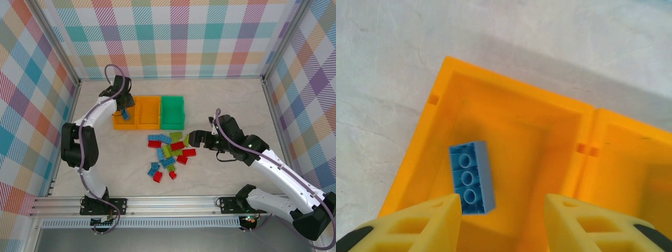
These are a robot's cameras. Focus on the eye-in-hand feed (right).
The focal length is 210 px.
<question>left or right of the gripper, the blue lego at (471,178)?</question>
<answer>left</answer>
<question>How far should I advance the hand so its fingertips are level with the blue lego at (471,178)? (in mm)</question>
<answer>approximately 79 mm</answer>
